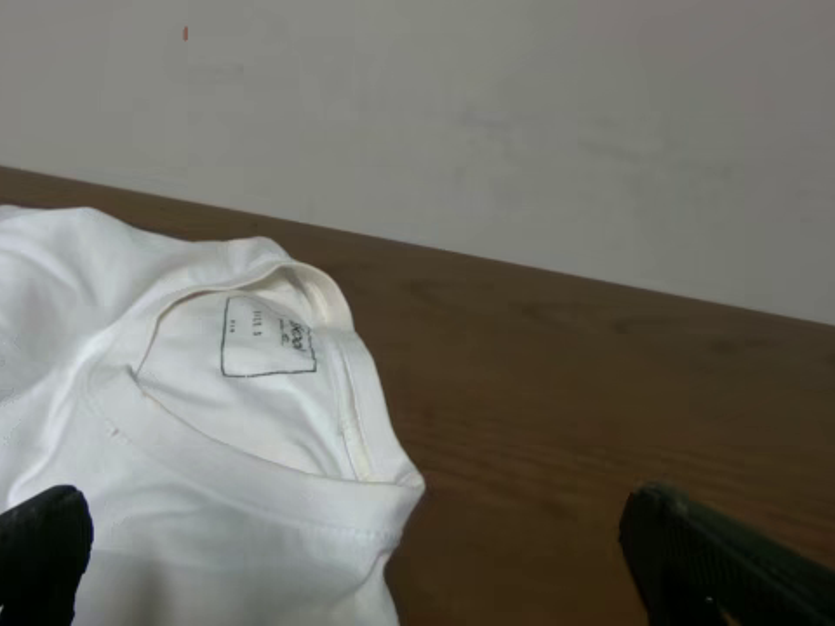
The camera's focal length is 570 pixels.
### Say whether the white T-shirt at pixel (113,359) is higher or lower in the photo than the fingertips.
higher

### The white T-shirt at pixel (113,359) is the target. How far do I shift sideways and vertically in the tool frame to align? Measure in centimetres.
10.2 cm to the left, 4.9 cm down

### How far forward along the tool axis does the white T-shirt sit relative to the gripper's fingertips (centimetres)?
approx. 13.2 cm

